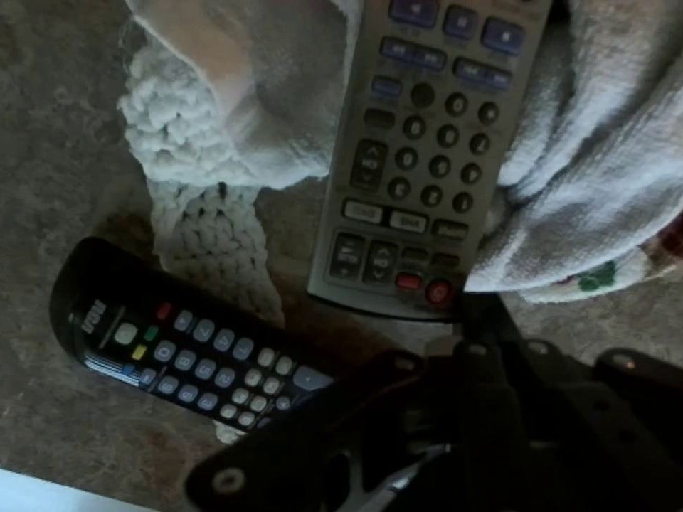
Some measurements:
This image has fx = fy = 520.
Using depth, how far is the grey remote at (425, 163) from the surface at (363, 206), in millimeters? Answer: 22 mm.
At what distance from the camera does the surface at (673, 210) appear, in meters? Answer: 0.162 m.
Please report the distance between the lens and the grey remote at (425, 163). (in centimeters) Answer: 14.8 cm.
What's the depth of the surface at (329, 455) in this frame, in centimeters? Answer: 9.6 cm.
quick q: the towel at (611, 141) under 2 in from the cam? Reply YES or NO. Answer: NO.
